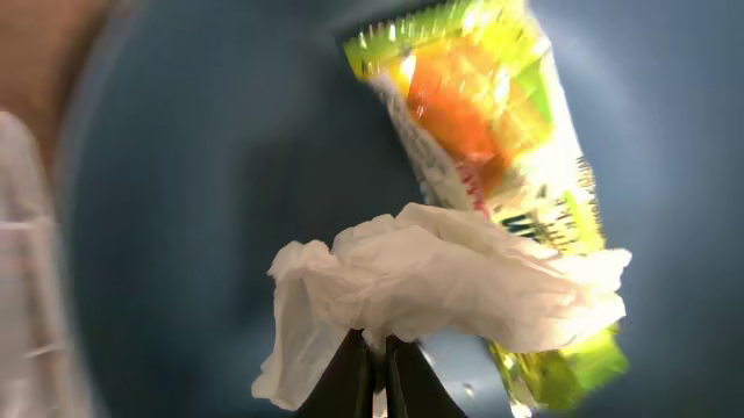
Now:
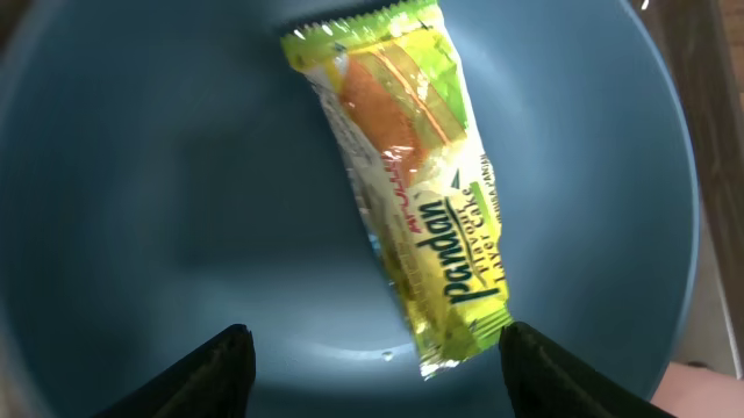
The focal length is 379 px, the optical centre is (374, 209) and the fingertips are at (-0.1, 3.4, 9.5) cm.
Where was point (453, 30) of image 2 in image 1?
[544, 19]
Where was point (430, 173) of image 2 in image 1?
[513, 182]
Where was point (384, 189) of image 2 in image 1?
[460, 203]
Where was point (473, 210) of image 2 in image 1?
[568, 223]
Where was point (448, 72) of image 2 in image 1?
[532, 65]
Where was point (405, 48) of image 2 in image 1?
[481, 41]
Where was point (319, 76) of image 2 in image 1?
[384, 81]
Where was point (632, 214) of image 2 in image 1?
out of view
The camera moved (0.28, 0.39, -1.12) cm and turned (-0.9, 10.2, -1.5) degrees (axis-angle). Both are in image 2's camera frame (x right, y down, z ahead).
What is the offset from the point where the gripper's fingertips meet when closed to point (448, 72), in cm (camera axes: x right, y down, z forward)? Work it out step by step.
Match in image 1: (532, 65)
Lens distortion: small, but the point shifts too little to triangulate reliably
Estimated depth ≈ 12.2 cm
Right of the camera = (x - centre x) × depth / focal length = (448 - 374) × 12.2 / 379 = 2.4 cm
Down from the camera = (y - centre y) × depth / focal length = (72 - 209) × 12.2 / 379 = -4.4 cm
From the fingertips = (right, down, depth) - fingertips = (2.4, -4.4, 12.2) - (-0.1, 3.4, 9.5) = (2.5, -7.8, 2.7) cm
Between the fingers? no
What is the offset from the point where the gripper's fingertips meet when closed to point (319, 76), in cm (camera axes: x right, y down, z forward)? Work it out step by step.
Match in image 1: (384, 81)
Lens distortion: small
Corrected for the turn = (384, 81) rotated by (0.9, -10.2, 1.5) degrees = (319, 72)
Parallax in y = 72 - 76 = -4 px, too small to triangulate
Estimated depth ≈ 11.9 cm
Right of the camera = (x - centre x) × depth / focal length = (319 - 374) × 11.9 / 379 = -1.7 cm
Down from the camera = (y - centre y) × depth / focal length = (76 - 209) × 11.9 / 379 = -4.2 cm
From the fingertips = (right, down, depth) - fingertips = (-1.7, -4.2, 11.9) - (-0.1, 3.4, 9.5) = (-1.6, -7.6, 2.4) cm
Between the fingers? no
